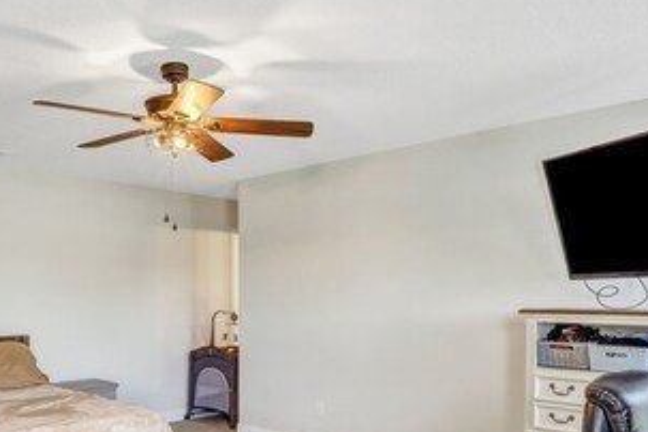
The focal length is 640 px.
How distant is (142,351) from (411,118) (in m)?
3.63

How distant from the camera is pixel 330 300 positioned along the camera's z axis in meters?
5.30

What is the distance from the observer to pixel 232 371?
6.16 m

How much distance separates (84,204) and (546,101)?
13.2 feet

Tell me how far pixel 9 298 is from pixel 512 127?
13.9 feet

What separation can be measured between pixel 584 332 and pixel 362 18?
218 centimetres

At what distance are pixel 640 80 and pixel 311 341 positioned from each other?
9.94 feet

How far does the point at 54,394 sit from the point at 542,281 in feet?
11.3

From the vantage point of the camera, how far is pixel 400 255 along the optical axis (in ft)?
16.1

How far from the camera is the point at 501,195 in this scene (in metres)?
4.41

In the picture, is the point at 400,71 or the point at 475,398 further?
the point at 475,398

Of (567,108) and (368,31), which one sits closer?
(368,31)

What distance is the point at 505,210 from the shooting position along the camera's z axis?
439 cm

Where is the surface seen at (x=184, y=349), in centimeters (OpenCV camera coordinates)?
(-149, 143, 656)

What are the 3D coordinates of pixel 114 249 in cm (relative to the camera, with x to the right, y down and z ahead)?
(-206, 33, 606)

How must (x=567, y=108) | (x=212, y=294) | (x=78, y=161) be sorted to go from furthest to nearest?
(x=212, y=294)
(x=78, y=161)
(x=567, y=108)

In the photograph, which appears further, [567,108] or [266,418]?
[266,418]

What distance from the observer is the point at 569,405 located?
3540mm

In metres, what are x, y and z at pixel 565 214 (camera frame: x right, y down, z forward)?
(1.29, 0.02, 3.67)

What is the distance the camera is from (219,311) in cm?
698

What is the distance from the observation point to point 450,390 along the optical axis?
4.49 m

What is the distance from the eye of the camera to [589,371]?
349cm

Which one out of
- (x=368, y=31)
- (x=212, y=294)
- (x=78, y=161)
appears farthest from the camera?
(x=212, y=294)
